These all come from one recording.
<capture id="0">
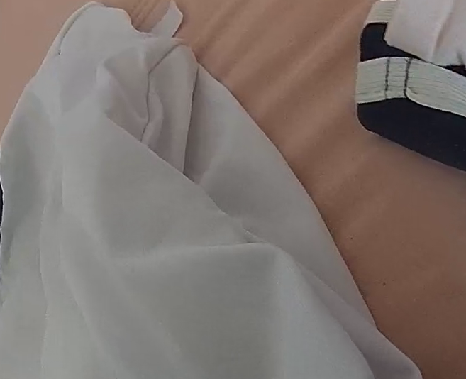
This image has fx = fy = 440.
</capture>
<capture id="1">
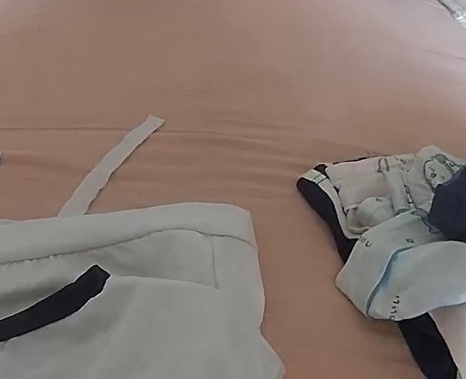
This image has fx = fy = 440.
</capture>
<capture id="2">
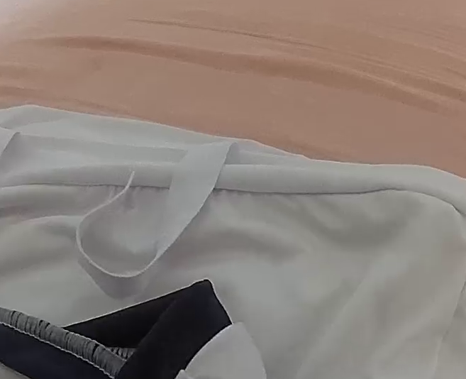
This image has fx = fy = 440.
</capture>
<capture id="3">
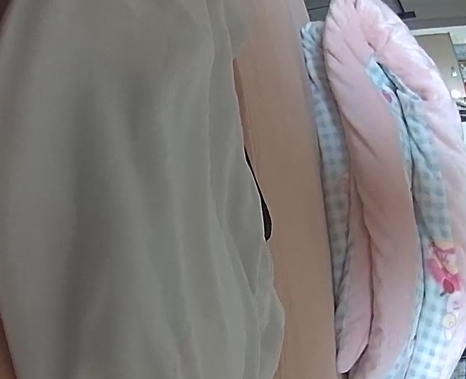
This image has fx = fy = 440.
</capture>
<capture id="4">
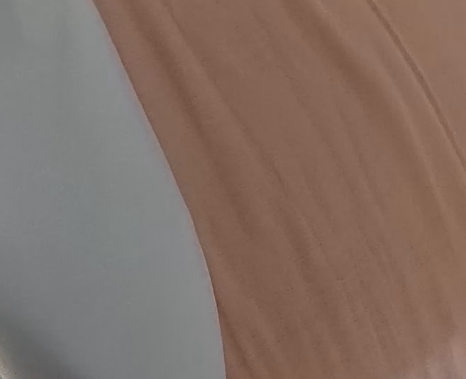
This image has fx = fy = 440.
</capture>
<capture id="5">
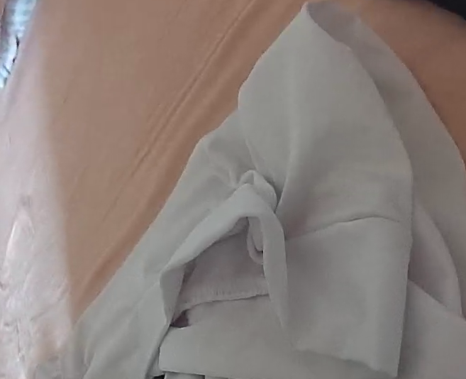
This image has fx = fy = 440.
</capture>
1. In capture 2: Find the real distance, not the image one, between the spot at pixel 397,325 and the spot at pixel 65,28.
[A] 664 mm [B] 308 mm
[B] 308 mm
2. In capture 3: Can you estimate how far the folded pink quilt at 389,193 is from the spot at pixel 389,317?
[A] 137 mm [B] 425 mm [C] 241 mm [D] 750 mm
[C] 241 mm
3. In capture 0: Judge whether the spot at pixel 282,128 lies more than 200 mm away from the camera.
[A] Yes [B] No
[B] No
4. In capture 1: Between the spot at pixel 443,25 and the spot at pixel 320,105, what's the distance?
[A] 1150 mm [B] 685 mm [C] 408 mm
[C] 408 mm
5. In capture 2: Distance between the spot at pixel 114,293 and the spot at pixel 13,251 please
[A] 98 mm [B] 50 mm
[B] 50 mm
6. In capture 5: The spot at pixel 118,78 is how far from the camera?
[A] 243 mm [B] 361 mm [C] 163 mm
[B] 361 mm
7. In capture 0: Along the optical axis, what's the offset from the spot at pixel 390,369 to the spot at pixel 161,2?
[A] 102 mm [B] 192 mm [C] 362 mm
[A] 102 mm
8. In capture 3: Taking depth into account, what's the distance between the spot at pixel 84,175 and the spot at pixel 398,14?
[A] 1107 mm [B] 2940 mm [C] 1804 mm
[B] 2940 mm
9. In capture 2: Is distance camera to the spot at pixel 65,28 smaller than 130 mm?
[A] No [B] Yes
[A] No
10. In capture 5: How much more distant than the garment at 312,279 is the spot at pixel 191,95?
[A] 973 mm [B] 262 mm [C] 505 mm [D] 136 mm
[D] 136 mm
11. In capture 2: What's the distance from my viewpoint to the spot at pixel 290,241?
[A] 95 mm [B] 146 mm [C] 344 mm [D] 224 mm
[B] 146 mm
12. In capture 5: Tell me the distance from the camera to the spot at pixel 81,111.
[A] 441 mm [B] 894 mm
[A] 441 mm
